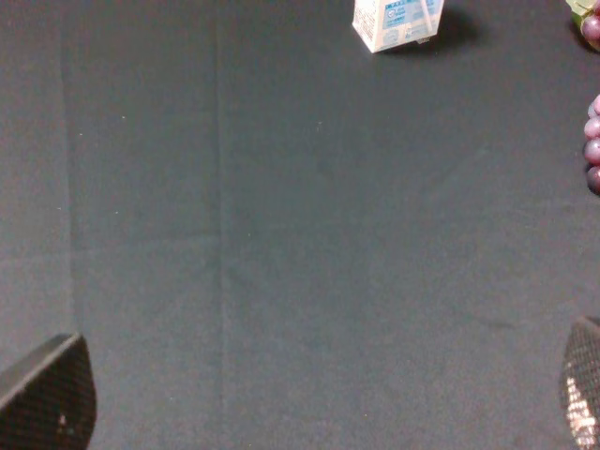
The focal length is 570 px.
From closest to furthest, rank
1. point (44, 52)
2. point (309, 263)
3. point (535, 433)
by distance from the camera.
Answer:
point (535, 433)
point (309, 263)
point (44, 52)

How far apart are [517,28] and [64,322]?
44.4 centimetres

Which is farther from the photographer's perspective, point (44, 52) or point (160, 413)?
point (44, 52)

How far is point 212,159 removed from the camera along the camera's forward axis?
1.453ft

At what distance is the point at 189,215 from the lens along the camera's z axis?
1.370 feet

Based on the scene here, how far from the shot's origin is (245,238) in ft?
1.334

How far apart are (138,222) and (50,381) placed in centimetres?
32.3

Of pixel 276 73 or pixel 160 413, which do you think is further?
pixel 276 73

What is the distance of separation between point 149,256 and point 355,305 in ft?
0.483

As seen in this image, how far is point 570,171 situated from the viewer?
0.434 meters

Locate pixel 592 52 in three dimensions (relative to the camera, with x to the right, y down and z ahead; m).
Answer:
(0.254, -0.147, 0.498)

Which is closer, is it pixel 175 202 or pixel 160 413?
pixel 160 413

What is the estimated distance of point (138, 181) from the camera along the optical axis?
1.421ft

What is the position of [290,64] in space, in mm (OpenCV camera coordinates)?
(-8, -137, 494)

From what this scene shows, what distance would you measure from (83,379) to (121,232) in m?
0.313

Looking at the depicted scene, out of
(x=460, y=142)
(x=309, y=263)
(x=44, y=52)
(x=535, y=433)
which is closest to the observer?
(x=535, y=433)

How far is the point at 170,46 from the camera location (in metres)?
0.506

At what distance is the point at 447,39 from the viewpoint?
50.8 cm

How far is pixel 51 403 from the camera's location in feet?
0.328

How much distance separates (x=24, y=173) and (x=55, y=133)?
42 mm

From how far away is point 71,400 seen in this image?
0.106 m

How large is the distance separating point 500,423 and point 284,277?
160 millimetres

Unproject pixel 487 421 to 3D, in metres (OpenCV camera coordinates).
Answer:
(0.111, 0.118, 0.341)
